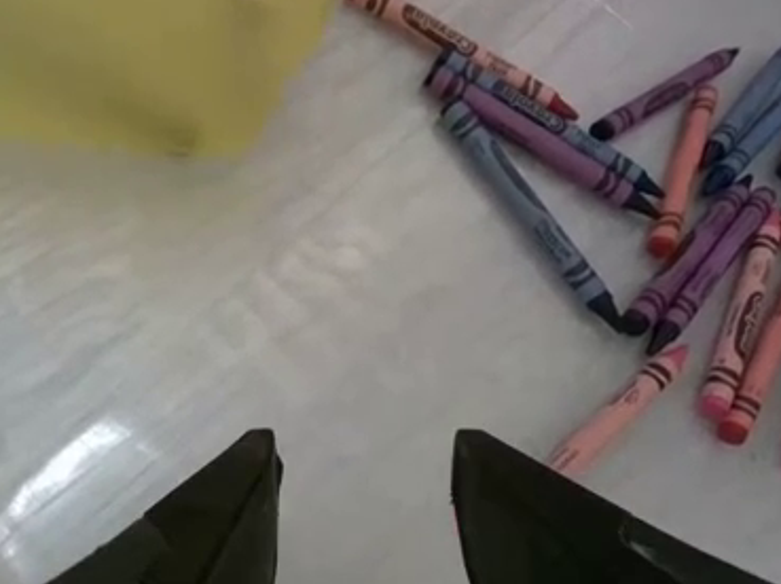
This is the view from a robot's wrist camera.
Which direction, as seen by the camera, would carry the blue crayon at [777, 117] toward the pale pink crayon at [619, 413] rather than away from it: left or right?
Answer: left
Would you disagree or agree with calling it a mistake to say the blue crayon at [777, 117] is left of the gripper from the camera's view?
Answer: agree
